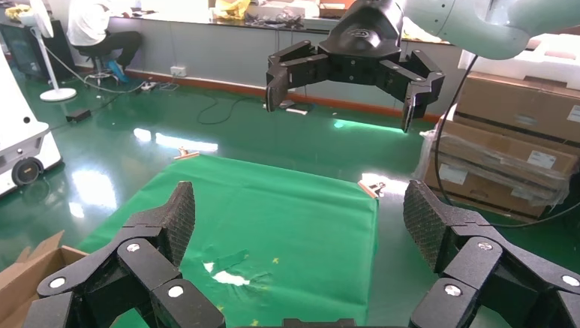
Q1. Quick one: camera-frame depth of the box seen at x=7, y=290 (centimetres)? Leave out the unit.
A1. 50.7

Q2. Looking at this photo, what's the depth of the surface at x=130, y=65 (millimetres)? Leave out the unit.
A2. 3899

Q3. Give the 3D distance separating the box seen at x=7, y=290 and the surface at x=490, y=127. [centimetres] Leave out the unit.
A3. 198.4

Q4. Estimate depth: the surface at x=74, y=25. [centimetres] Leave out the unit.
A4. 326.5

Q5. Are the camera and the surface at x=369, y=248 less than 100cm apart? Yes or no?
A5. Yes.

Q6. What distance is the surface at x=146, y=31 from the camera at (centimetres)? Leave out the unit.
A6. 358.4

